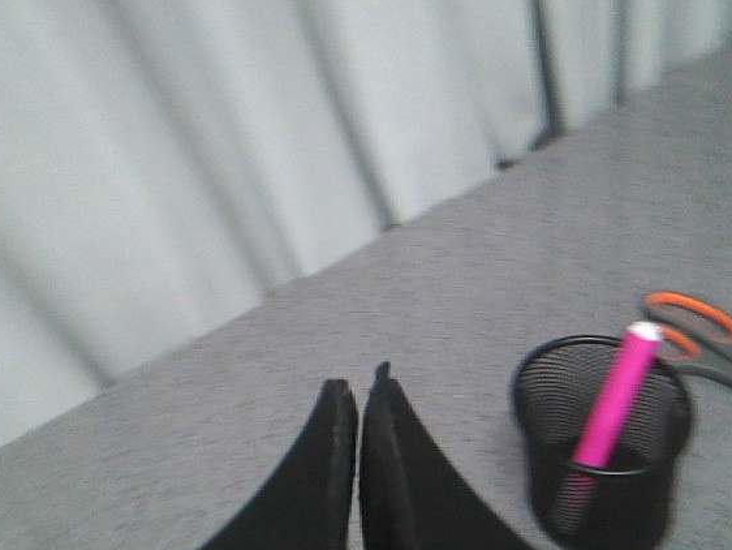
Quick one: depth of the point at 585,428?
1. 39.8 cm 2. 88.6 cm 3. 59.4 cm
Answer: 1.
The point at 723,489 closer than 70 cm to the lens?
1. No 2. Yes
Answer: 2.
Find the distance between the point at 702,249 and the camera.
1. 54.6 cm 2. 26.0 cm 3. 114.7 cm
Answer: 1.
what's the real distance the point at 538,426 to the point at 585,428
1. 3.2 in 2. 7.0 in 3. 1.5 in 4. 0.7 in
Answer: 3.
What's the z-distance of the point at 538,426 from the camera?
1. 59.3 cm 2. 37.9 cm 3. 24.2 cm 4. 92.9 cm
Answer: 2.
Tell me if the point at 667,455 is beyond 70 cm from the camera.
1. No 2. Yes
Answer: 1.
